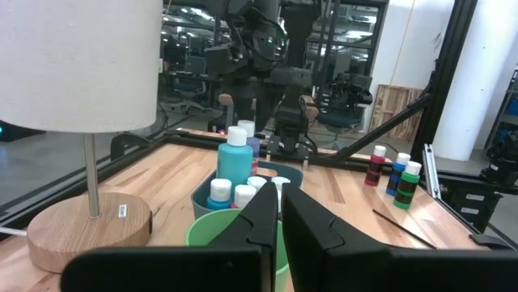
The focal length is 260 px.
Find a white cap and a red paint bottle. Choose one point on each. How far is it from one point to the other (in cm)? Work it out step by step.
White cap: pixel (236, 138), depth ≈ 36.5 cm
Red paint bottle: pixel (376, 163), depth ≈ 65.6 cm
Difference in the image plane ≈ 32.8 cm
Depth difference = 65.6 - 36.5 = 29.1 cm
Distance = sqrt(difference in the image plane^2 + depth difference^2) = sqrt(32.8^2 + 29.1^2) = 43.8 cm
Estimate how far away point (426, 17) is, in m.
3.318
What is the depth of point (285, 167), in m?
0.502
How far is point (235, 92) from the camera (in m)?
0.419
